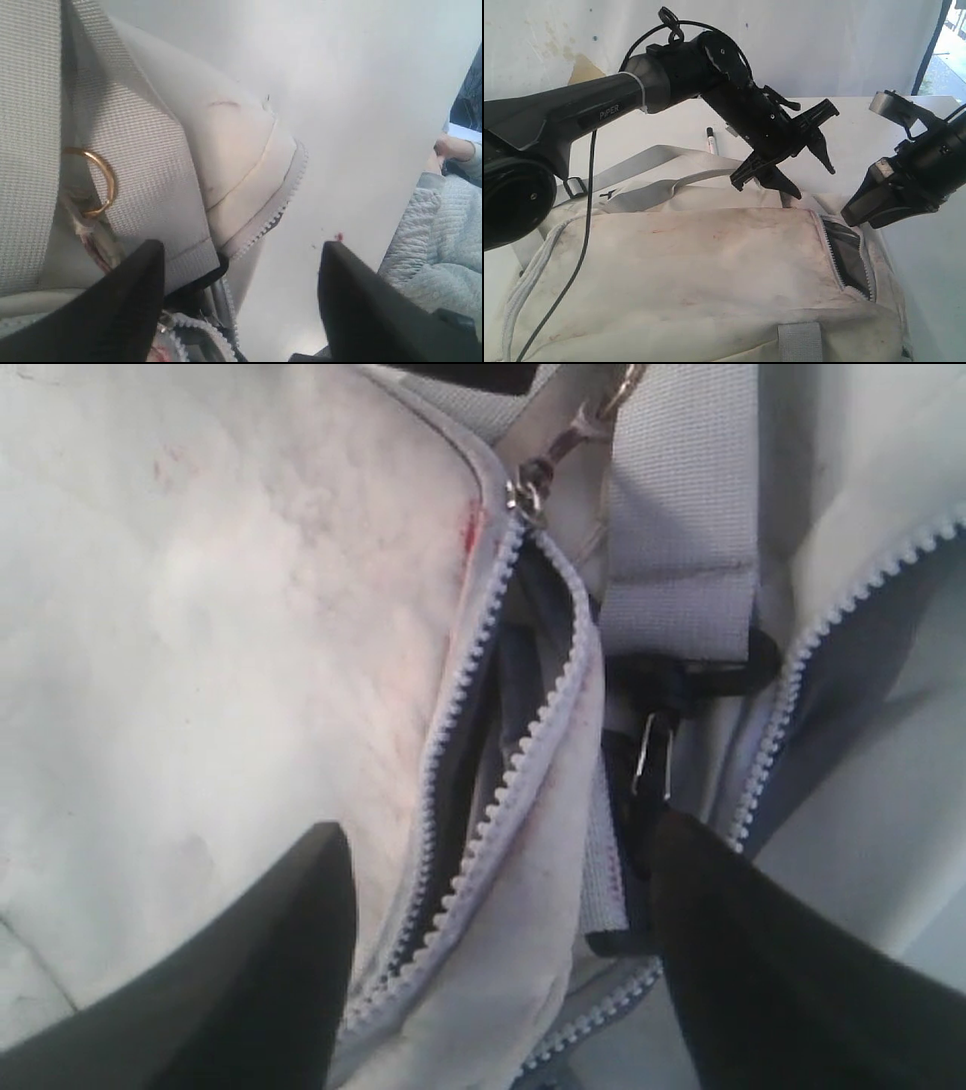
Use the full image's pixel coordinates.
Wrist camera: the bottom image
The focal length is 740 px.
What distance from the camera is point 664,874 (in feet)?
0.360

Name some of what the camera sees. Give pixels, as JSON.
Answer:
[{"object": "slider", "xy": [527, 494]}, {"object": "parted zipper teeth", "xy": [516, 781]}]

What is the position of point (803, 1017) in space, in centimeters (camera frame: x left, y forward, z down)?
(-2.8, 6.6, 2.9)

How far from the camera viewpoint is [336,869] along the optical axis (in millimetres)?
108

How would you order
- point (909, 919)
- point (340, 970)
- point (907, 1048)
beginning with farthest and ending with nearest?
1. point (909, 919)
2. point (340, 970)
3. point (907, 1048)

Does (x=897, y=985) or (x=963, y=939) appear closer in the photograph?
(x=897, y=985)

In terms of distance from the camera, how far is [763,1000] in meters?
0.076

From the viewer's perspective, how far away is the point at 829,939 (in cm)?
8.1

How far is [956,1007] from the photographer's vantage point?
2.61 inches

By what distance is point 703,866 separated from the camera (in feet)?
0.317

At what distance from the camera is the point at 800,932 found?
82 millimetres

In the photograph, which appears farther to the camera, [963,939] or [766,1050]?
[963,939]

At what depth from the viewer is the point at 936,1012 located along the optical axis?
6.5 cm

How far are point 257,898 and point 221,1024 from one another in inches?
1.00

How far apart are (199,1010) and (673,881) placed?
0.210 feet

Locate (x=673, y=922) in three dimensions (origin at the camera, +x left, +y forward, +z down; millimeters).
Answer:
(-27, 107, 33)
